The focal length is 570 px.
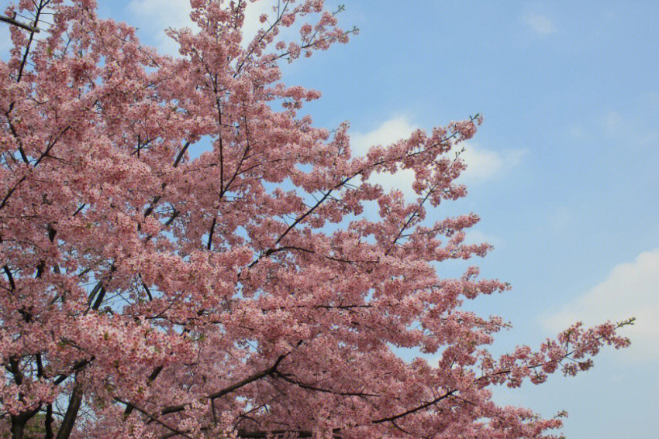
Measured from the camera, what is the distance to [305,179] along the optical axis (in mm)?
10271

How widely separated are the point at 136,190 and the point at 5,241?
2.29m

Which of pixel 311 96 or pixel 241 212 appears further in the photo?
pixel 311 96

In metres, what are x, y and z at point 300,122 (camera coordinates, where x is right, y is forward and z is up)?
(-0.79, 15.18, 2.58)

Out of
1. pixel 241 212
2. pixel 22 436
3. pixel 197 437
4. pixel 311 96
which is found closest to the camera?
pixel 197 437

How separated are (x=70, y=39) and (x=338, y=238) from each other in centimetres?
685

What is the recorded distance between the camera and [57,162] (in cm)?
824

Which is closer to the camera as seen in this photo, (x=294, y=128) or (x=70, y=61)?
(x=70, y=61)

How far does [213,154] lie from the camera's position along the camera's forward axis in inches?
444

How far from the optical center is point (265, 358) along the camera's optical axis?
33.4ft

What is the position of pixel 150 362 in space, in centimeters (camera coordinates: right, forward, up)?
(-206, 638, -166)

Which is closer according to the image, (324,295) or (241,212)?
(324,295)

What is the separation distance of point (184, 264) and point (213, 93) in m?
3.93

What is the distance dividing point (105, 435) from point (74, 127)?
4285 millimetres

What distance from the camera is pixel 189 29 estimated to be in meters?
11.4

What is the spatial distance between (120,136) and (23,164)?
3582mm

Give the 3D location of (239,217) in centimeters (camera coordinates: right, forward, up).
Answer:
(-177, 1112, 4)

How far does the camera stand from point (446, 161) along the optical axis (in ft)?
34.2

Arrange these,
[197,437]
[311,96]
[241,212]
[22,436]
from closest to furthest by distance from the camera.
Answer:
[197,437]
[22,436]
[241,212]
[311,96]

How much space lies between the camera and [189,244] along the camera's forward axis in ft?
37.4

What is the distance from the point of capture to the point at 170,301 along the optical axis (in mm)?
8499

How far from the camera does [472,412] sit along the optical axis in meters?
9.14

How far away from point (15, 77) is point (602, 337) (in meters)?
10.9
